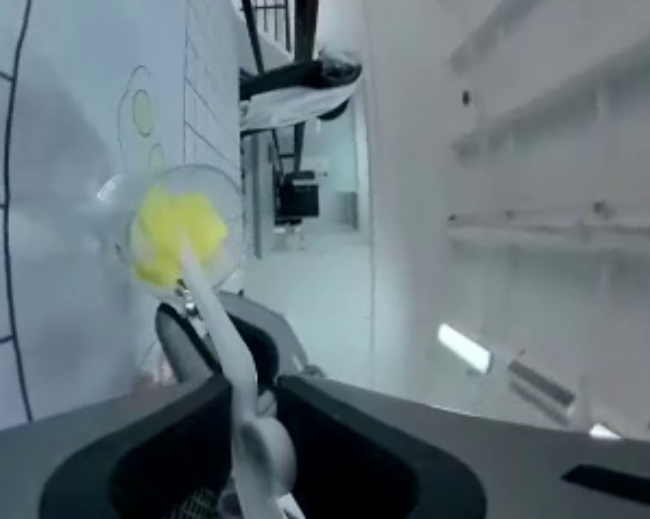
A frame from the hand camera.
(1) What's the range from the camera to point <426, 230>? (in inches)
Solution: About 197.5 inches from the camera.
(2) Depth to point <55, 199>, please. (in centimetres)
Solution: About 15.6 centimetres from the camera.
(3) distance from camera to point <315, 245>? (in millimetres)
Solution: 4884 millimetres.
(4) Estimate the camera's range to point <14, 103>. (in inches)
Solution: The camera is 4.4 inches from point <14, 103>.
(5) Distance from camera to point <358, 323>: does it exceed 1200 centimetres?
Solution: no
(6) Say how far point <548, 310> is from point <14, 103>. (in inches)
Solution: roughly 165.4 inches
